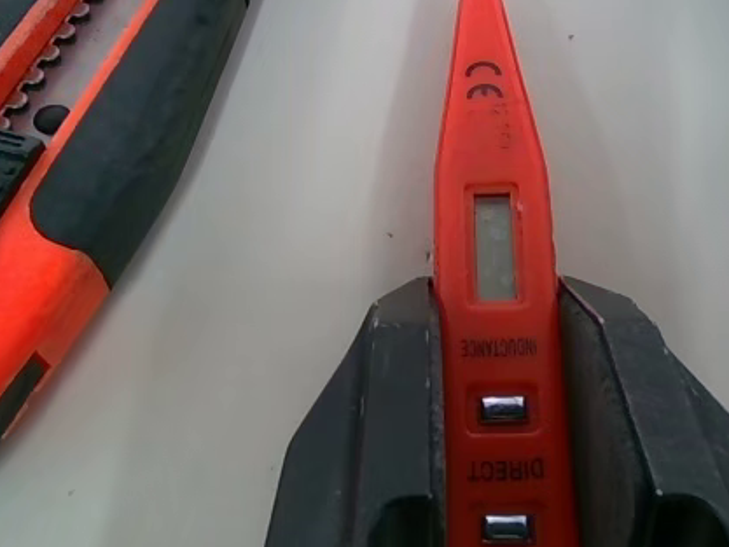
Q1. From the camera, how far is the surface at (689,91), in mm? No need to be exact. Answer in JSON.
A1. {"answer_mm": 113}

Q2. What depth would a depth sensor at the camera report for the surface at (60,304), in mm? No need to be exact. Answer in JSON.
A2. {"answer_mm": 95}

Q3. Estimate the distance between the camera and the slim orange tester screwdriver near (497,285). Report lengths in mm. No need to be exact. Answer in JSON.
A3. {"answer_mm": 87}

Q4. Tell me whether the surface at (277,208) is closer to the camera than the surface at (689,453). Answer in JSON.
A4. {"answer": false}

Q5. Please report the distance between the lens and the orange-and-black utility knife near (55,180). Report lengths in mm. No need to be exact. Answer in JSON.
A5. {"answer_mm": 98}

